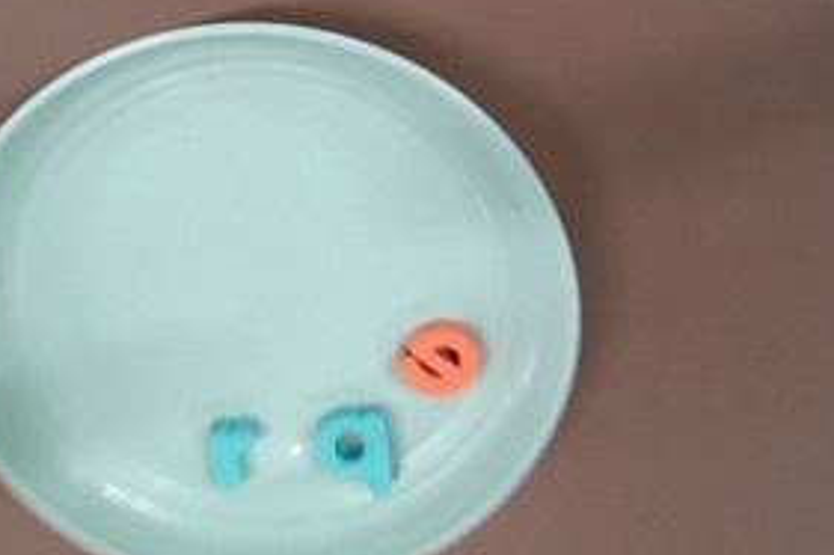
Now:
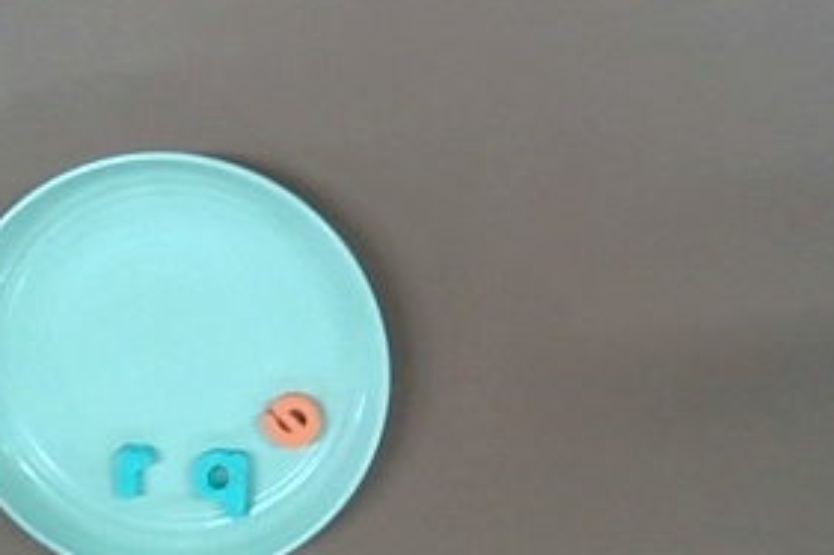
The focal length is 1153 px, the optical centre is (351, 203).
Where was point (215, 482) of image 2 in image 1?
[346, 452]
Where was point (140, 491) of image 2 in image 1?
[245, 476]
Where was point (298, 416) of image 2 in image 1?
[447, 354]
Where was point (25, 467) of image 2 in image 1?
[85, 469]
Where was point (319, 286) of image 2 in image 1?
[454, 175]
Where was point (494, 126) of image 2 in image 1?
out of view
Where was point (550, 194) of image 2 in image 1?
out of view
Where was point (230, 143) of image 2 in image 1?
out of view
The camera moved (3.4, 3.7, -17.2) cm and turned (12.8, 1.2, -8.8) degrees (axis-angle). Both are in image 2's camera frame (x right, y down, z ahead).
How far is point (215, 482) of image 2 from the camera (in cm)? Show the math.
Match in image 1: (346, 452)
Lens distortion: small
Corrected for the turn = (346, 452) rotated by (-12.8, -1.2, 8.8) degrees = (259, 733)
Parallax in y = 733 - 482 = 251 px
Pixels from centre = 733 - 203 = 530 px
Depth = (focal length * move down - pixels from centre * move ahead) / parallax = (1153 * 3.7 - 530 * (-17.2)) / 251 = (4266.1 - (-9116)) / 251 = 13382.1 / 251 = 53.3 cm
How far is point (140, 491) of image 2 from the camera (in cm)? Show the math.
Match in image 1: (245, 476)
Lens distortion: small
Corrected for the turn = (245, 476) rotated by (-12.8, -1.2, 8.8) degrees = (146, 745)
Parallax in y = 745 - 491 = 254 px
Pixels from centre = 745 - 203 = 542 px
Depth = (focal length * move down - pixels from centre * move ahead) / parallax = (1153 * 3.7 - 542 * (-17.2)) / 254 = (4266.1 - (-9322.4)) / 254 = 13588.5 / 254 = 53.5 cm
